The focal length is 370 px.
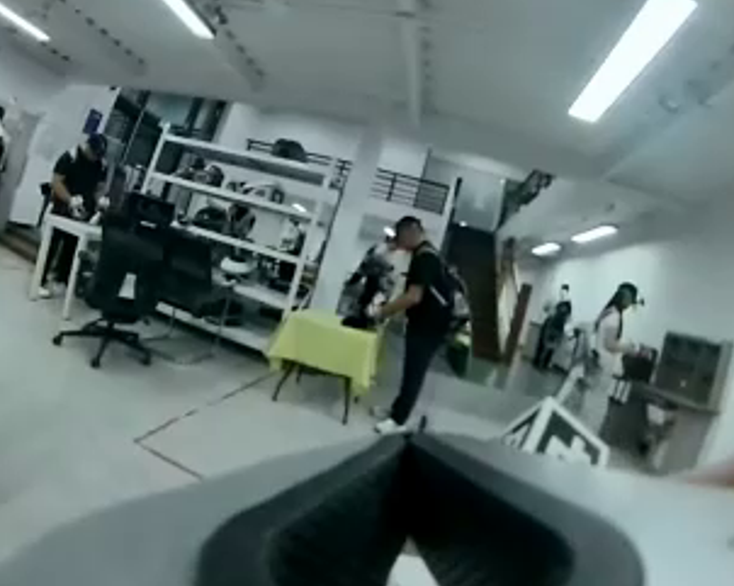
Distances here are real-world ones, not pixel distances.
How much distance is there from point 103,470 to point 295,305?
7.435 feet

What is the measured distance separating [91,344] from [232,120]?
369.8 centimetres

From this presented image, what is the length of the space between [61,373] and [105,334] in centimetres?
48.1

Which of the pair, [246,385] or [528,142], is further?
[528,142]

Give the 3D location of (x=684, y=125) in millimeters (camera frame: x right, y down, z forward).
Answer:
(2307, -1180, 1957)

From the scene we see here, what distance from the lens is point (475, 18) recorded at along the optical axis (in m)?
2.003

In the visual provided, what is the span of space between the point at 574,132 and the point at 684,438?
122.11 inches

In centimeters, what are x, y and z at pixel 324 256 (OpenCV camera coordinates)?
(-41.9, -35.5, 357.2)

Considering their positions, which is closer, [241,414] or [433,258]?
[241,414]

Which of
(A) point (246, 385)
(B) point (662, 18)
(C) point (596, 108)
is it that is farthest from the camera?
(A) point (246, 385)

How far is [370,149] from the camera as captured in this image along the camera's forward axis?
11.719ft

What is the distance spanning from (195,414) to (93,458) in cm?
71.0

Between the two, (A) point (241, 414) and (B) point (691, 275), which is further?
(B) point (691, 275)

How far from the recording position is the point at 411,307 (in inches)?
104.67

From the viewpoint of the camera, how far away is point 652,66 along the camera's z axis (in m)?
1.786

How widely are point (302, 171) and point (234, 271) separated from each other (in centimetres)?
112.0

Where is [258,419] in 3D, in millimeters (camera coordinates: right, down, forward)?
(-671, 790, 2206)

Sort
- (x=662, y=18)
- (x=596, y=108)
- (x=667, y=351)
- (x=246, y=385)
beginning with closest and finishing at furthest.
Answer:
(x=662, y=18) < (x=596, y=108) < (x=246, y=385) < (x=667, y=351)

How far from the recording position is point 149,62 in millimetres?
3776

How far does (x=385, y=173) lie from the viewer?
14.596ft

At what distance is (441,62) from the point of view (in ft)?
8.598

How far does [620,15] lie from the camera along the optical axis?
151.2 cm

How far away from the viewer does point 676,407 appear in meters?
2.750
